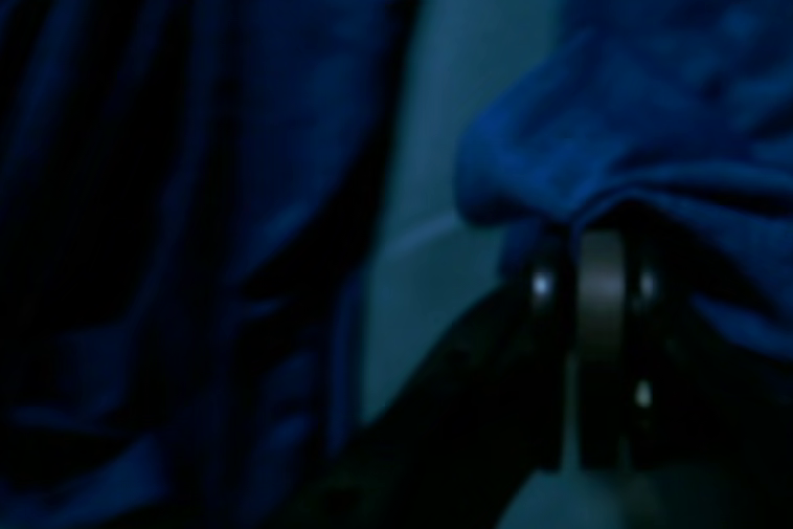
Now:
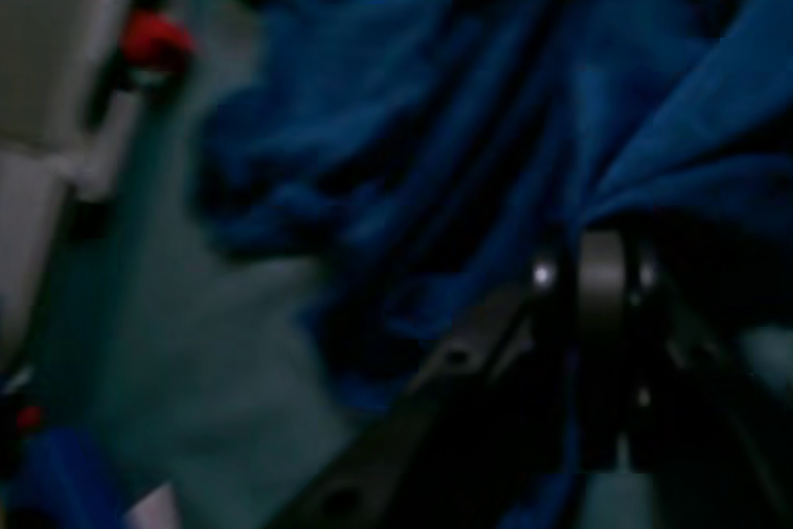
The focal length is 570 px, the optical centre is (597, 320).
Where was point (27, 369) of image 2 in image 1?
out of view
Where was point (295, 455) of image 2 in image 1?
out of view
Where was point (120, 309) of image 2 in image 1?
out of view
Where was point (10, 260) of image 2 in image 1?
out of view
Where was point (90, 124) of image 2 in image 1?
out of view
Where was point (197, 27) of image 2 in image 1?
out of view
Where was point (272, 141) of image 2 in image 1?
out of view
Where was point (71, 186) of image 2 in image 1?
out of view
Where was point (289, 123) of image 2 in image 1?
out of view
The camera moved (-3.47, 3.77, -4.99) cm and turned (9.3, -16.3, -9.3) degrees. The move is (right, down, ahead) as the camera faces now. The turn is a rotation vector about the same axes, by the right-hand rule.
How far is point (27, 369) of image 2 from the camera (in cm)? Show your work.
In image 1: out of view, so can't triangulate
Depth ≈ 49.4 cm
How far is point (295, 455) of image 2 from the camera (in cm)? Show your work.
In image 1: out of view, so can't triangulate
Depth ≈ 33.8 cm
